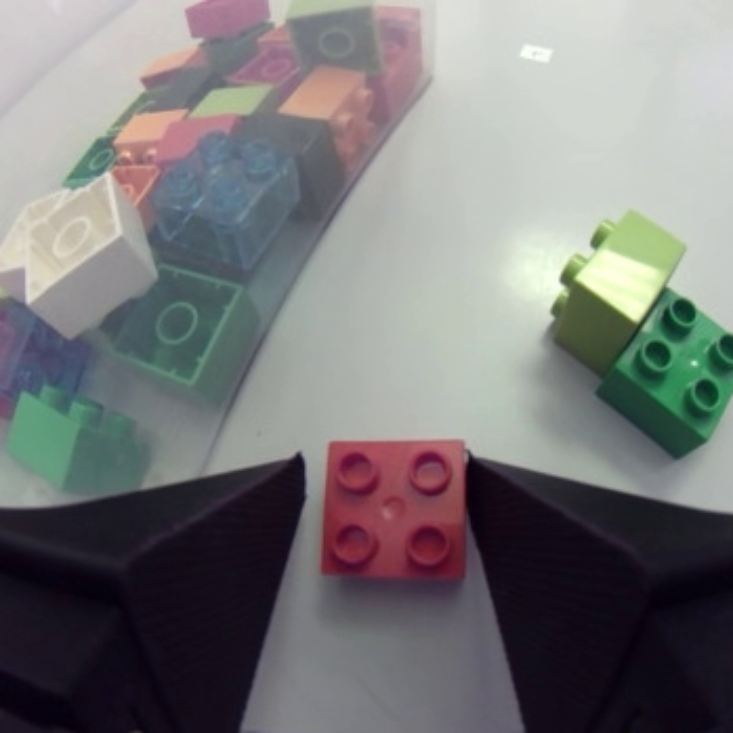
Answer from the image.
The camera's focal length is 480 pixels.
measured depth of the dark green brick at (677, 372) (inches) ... 4.0
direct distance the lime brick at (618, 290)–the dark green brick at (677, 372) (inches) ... 1.0
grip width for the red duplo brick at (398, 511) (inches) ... 1.2
